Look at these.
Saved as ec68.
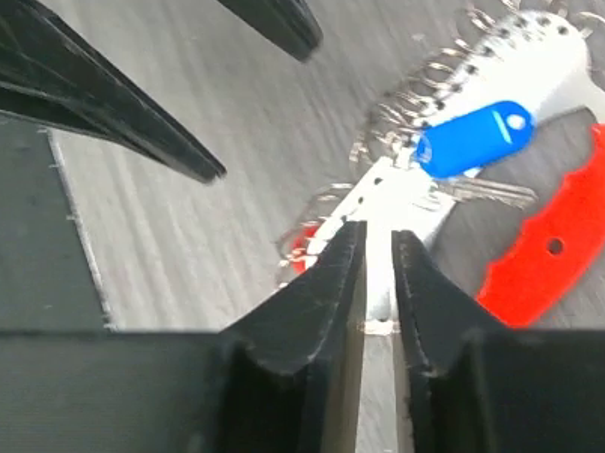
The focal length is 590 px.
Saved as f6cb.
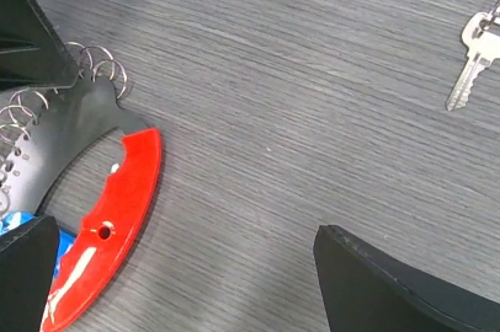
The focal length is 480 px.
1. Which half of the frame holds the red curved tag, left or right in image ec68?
right
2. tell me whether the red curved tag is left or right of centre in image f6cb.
left
